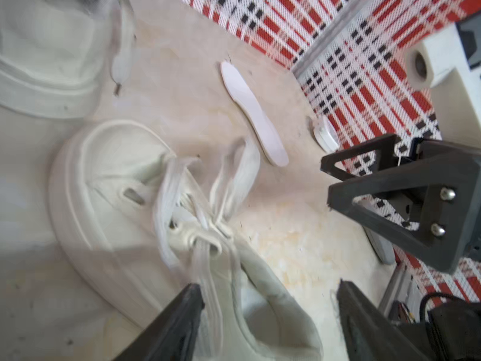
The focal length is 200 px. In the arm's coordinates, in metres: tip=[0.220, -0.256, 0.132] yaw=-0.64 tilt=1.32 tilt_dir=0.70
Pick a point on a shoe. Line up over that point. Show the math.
Shoe: at (170, 224)
Spot straight below the gripper: (167, 330)
Error right in the image ≈ -0.039 m
Error up in the image ≈ 0.044 m
Image right, in the arm's axes = (cos(yaw), sin(yaw)) = (cos(-0.64), sin(-0.64)) = (0.802, -0.597)
Image up, in the arm's axes = (-sin(yaw), cos(yaw)) = (0.597, 0.802)
Move = error right * image right + error up * image up = -0.039 * (0.802, -0.597) + 0.044 * (0.597, 0.802) = (-0.005, 0.059) m
New position = tip + move = (0.220, -0.256) + (-0.005, 0.059) = (0.215, -0.197) m
Length of the move = sqrt((-0.005)^2 + 0.059^2) = 0.059 m
Lined up before the move (within 0.02 m)? 0.059 >= 0.02, so no
